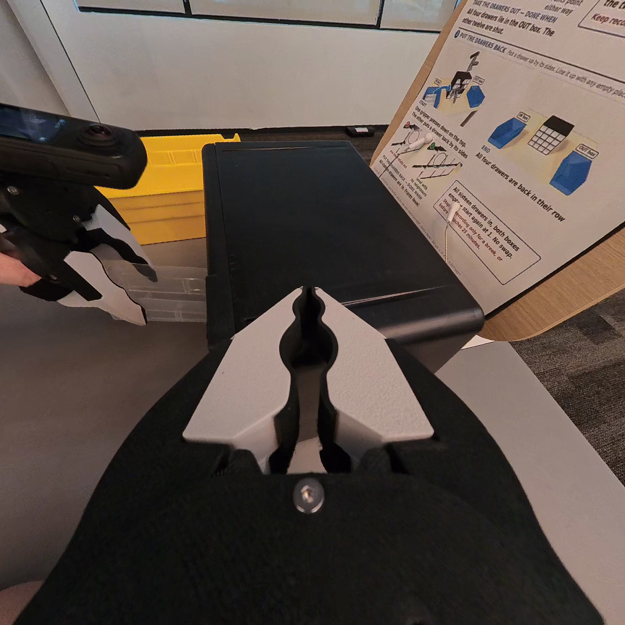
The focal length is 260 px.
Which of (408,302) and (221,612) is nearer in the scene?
(221,612)

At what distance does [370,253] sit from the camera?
0.604 feet

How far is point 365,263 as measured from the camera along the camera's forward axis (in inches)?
6.96

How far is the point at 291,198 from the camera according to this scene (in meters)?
0.22

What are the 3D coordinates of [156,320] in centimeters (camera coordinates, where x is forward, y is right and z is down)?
(29.7, -17.7, 0.9)

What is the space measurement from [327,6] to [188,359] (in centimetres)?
307.4

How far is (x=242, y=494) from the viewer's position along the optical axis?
0.05 meters

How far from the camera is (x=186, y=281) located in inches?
12.41

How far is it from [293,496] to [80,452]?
1.176 feet

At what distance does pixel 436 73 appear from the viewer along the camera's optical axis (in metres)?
0.31

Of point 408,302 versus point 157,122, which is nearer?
point 408,302

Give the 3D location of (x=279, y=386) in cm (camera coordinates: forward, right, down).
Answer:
(7.8, -1.0, 2.2)

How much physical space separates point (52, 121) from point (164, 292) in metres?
0.17

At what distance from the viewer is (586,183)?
7.56 inches

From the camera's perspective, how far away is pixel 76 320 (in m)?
0.38

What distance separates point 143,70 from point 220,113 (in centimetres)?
59.4

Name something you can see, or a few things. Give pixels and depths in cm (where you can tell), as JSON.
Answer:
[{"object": "cabinet", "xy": [321, 219], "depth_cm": 20.2}, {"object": "yellow bin", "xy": [169, 189]}, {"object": "instruction board", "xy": [524, 152], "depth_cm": 22.8}, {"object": "drawer", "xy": [169, 291], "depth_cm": 31.5}]

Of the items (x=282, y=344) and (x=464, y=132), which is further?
(x=464, y=132)
